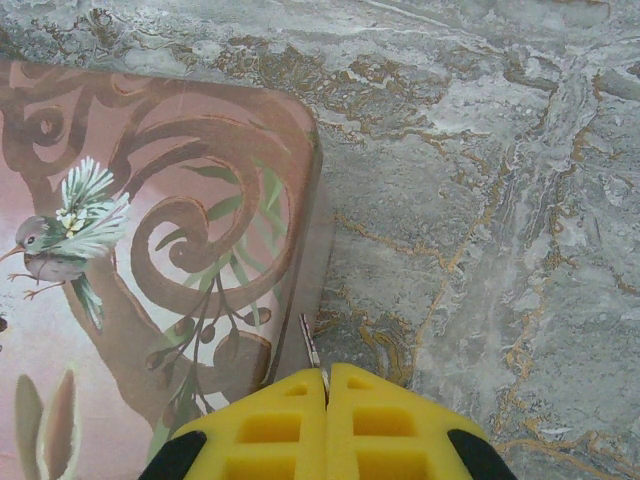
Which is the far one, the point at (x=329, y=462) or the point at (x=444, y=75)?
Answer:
The point at (x=444, y=75)
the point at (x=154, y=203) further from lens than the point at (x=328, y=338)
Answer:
No
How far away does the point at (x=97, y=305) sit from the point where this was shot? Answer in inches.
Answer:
3.5 inches
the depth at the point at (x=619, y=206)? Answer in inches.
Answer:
6.6 inches
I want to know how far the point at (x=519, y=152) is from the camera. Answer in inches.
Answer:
7.0 inches
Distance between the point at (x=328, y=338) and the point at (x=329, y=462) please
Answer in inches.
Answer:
4.5 inches
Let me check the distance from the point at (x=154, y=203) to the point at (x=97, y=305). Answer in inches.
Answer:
1.1 inches
